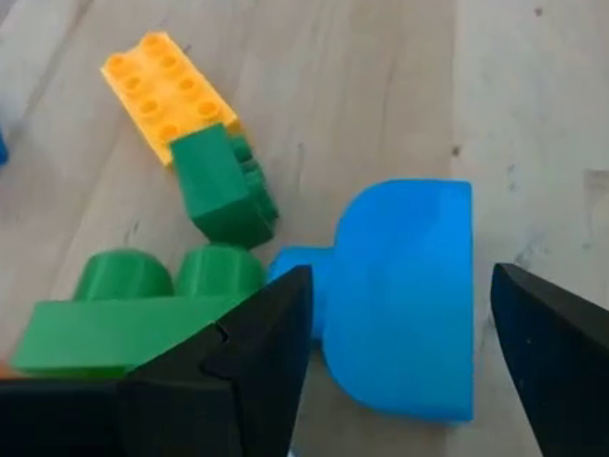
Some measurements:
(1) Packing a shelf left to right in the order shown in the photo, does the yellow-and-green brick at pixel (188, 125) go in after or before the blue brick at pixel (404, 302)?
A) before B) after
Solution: A
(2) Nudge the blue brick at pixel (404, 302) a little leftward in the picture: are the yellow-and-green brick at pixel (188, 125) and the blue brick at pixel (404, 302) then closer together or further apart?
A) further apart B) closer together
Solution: B
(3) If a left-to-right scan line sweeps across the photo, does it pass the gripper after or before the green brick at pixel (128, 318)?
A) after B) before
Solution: A
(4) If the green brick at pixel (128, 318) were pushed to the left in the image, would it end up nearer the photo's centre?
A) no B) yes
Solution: A
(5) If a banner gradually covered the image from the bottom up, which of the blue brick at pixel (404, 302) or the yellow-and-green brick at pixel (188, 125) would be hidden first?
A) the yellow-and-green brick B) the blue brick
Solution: B
